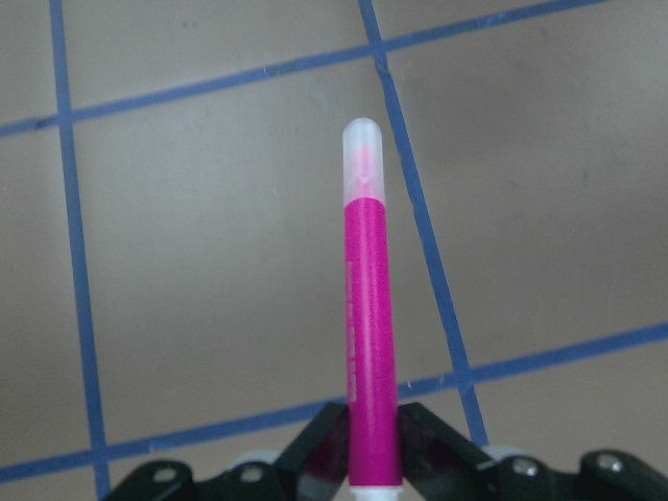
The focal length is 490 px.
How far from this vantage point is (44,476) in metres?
0.31

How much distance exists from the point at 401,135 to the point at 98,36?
0.817 ft

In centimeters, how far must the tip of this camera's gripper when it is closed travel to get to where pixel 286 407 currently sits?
16.4

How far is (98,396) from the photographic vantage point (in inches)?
12.64

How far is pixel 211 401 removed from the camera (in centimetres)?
31.6

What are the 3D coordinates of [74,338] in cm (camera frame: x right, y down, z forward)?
(-17.8, 6.0, 33.0)

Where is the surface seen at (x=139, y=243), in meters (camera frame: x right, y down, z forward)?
(-0.138, -0.005, 0.341)

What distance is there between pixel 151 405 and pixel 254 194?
0.16 m

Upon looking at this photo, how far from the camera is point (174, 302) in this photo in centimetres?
33.1

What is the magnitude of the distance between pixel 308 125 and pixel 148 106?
0.12 meters

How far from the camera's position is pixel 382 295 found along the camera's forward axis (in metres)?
0.16

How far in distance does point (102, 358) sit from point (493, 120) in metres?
0.31

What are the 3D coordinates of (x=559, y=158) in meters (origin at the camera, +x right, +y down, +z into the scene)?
(0.154, -0.063, 0.333)

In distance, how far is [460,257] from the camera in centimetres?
32.4

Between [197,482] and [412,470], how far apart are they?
0.05m

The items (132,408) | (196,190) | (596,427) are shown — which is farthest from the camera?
(196,190)

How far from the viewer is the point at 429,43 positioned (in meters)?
0.36

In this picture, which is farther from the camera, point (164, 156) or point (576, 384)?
point (164, 156)

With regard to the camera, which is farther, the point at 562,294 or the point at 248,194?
the point at 248,194

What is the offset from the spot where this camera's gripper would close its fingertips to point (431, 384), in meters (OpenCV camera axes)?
(0.049, 0.028, 0.148)

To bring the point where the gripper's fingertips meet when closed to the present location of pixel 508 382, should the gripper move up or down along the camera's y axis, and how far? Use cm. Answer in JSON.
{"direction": "down", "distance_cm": 2.6}

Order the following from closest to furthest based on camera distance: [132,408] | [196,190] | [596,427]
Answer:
[596,427]
[132,408]
[196,190]

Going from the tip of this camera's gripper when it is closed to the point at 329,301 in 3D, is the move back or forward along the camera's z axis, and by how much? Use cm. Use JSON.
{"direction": "forward", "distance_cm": 16.3}

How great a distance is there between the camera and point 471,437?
0.985 ft

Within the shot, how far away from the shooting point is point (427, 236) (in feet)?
1.08

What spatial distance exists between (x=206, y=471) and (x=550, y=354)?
23.0cm

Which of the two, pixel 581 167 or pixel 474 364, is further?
pixel 581 167
